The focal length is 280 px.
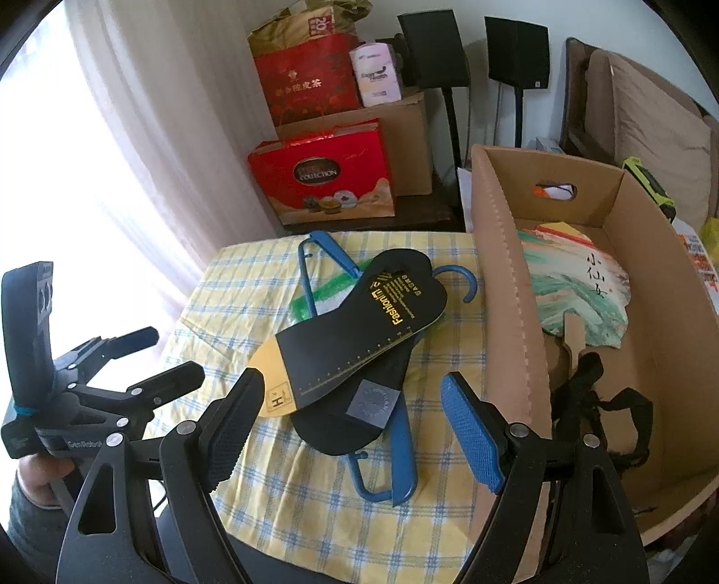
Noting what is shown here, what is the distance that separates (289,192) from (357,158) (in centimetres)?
20.1

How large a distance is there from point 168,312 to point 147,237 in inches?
7.62

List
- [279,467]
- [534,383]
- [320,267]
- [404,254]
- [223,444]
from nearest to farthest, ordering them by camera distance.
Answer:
1. [223,444]
2. [534,383]
3. [279,467]
4. [404,254]
5. [320,267]

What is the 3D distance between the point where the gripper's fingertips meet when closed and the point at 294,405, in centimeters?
11.8

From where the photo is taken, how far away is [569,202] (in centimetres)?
27.4

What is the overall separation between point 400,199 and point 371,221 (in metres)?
0.112

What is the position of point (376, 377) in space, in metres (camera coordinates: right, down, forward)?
(0.020, 0.064, 0.221)

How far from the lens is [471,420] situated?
8.3 cm

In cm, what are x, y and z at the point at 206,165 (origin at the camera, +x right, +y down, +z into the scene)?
(-27.6, -25.2, 42.9)

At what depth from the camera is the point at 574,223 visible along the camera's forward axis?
295mm

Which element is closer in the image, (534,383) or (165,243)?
(534,383)

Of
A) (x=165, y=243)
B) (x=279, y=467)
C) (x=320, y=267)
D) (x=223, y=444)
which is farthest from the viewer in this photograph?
(x=165, y=243)

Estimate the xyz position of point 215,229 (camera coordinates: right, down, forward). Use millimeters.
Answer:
(-264, -133, 475)

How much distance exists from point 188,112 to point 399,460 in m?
0.579

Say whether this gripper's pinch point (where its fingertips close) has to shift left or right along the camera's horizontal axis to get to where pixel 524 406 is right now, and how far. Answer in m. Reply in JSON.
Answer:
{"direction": "right", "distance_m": 0.084}

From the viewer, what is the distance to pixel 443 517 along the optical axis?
6.24 inches

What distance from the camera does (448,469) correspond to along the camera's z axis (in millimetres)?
183

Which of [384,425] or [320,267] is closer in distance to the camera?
[384,425]

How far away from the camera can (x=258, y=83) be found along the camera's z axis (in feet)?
1.601

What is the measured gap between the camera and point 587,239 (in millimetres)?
272

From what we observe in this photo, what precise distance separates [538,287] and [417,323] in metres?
0.148

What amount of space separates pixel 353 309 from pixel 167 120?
439 millimetres

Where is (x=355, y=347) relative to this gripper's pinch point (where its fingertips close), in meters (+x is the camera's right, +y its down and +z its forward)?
(0.002, 0.006, 0.110)

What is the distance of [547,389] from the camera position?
106mm

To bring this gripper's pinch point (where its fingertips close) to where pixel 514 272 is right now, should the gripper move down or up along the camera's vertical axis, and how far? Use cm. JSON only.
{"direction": "up", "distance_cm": 5.3}

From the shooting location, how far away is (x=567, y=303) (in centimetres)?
22.8

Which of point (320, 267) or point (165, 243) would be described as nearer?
point (320, 267)
